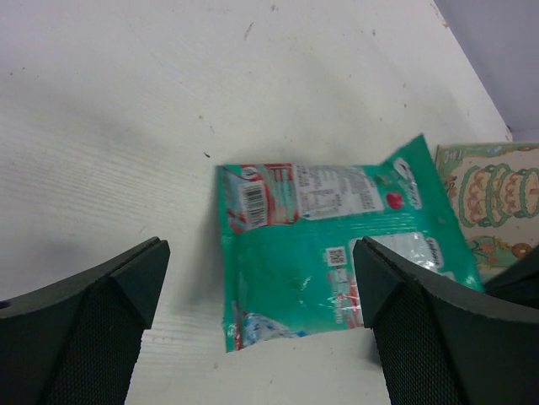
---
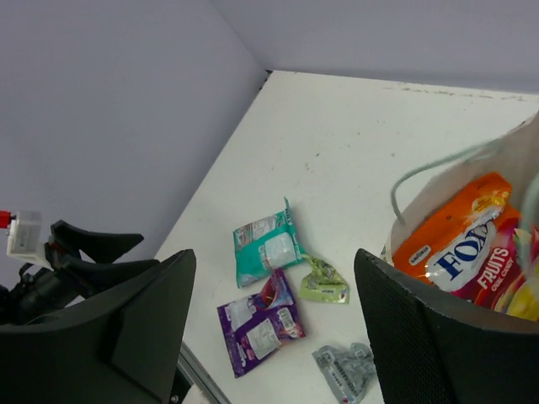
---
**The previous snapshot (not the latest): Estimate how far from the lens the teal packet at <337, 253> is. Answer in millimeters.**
224 millimeters

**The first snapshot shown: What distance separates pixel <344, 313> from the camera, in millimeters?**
214 millimeters

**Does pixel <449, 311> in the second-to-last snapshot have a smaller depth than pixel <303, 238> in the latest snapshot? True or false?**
true

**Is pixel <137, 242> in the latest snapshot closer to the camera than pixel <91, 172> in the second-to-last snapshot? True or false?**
false

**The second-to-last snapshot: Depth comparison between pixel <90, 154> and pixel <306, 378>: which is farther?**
pixel <306, 378>

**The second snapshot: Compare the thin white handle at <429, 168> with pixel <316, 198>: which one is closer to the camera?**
the thin white handle at <429, 168>

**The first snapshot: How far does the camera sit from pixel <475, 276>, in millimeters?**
213 millimeters

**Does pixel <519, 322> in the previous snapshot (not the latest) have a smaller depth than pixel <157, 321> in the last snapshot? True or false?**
true

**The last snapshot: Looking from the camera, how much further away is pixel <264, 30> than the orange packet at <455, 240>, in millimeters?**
451 millimeters

